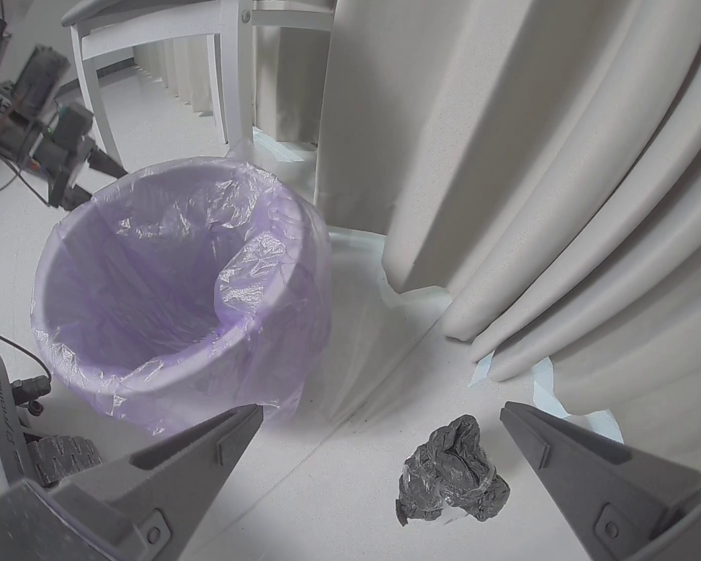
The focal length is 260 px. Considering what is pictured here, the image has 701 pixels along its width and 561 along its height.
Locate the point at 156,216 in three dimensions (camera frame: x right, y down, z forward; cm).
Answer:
(-19.4, -6.2, 22.1)

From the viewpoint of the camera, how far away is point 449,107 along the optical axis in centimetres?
23.6

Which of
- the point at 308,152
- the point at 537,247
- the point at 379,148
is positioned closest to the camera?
the point at 537,247

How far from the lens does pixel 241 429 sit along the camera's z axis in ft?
0.261

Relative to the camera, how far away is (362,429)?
0.324 m

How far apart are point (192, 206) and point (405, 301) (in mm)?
351

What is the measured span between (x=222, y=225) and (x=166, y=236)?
6.2cm

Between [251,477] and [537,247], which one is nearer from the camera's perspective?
[537,247]

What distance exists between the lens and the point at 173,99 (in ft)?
3.084

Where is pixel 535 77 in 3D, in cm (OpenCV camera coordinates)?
(16.6, -19.0, 16.3)

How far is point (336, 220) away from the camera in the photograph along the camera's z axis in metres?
0.499

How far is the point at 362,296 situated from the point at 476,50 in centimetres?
37.6

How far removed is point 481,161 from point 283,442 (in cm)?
41.7

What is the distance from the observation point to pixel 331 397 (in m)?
0.346

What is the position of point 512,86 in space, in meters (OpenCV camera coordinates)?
(0.142, -0.178, 0.172)

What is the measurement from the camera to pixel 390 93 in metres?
0.304

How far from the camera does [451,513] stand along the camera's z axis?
0.220 metres

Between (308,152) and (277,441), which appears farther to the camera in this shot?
(308,152)

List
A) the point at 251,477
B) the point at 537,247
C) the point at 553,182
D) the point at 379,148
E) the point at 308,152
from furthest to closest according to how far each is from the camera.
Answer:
1. the point at 308,152
2. the point at 379,148
3. the point at 251,477
4. the point at 537,247
5. the point at 553,182

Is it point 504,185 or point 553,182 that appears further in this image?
point 504,185

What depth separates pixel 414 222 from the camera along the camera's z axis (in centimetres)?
33.4

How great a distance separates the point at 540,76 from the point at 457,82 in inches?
3.38

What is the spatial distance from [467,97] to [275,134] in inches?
24.64
